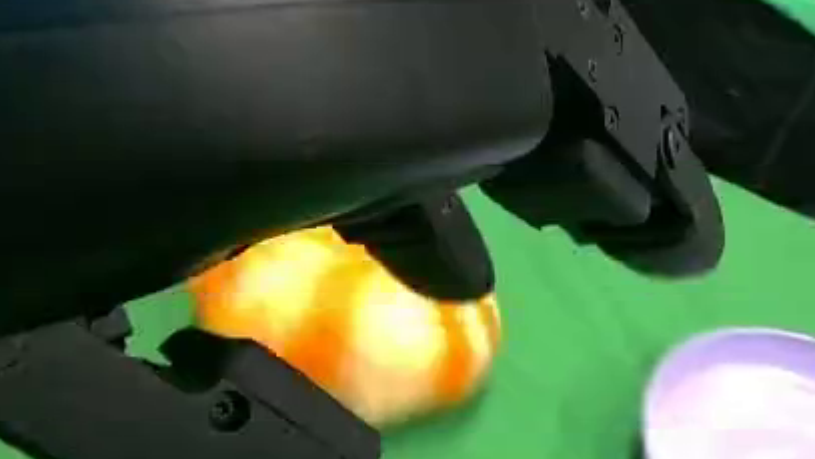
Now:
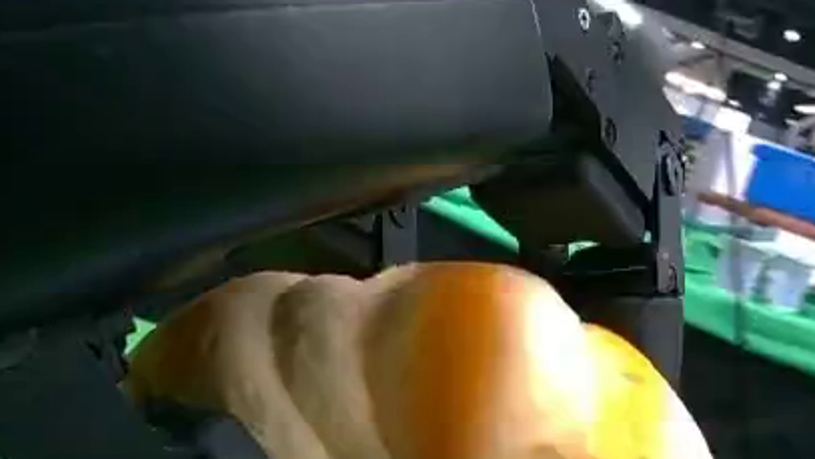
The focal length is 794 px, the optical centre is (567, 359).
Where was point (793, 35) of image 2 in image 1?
out of view
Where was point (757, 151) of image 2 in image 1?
out of view
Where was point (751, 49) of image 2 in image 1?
out of view
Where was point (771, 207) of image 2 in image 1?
out of view
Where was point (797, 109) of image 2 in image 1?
out of view
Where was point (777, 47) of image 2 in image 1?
out of view
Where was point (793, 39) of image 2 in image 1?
out of view
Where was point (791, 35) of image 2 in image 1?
out of view
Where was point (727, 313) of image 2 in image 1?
out of view
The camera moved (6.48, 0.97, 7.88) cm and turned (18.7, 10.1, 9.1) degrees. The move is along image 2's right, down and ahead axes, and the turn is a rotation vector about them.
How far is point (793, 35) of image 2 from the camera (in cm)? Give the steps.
Match in image 1: out of view, so can't triangulate
Depth: about 566.3 cm
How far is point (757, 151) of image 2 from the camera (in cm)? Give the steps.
Match in image 1: out of view, so can't triangulate
Depth: about 97.5 cm
